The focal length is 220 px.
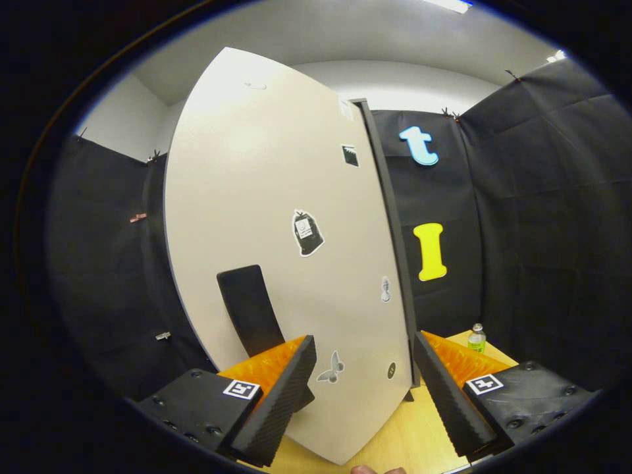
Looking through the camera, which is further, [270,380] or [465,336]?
[465,336]

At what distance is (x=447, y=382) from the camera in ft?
0.201

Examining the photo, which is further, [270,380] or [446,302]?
[446,302]

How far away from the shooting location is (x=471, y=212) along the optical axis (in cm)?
88.5

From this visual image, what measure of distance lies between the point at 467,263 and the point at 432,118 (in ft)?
3.112

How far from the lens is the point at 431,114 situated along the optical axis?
914 millimetres

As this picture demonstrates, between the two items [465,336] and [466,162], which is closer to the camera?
[465,336]

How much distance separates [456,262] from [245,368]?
107.7cm

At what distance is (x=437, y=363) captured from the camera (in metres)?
0.080

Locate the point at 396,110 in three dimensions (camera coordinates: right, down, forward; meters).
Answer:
(0.390, -0.808, 0.929)

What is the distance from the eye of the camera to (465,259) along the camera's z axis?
0.884 meters

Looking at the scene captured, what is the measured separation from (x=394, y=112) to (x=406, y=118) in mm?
80

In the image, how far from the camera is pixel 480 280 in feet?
2.862

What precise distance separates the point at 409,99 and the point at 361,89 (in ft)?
0.963

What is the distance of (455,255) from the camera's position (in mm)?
890

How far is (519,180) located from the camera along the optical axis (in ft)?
1.955

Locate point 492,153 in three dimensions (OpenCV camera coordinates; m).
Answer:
(0.826, -0.496, 0.717)

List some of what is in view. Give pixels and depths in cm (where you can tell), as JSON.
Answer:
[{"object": "green label", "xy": [476, 338], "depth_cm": 42.8}, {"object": "light wooden tabletop", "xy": [407, 435]}, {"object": "black cloth wall", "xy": [561, 217]}]
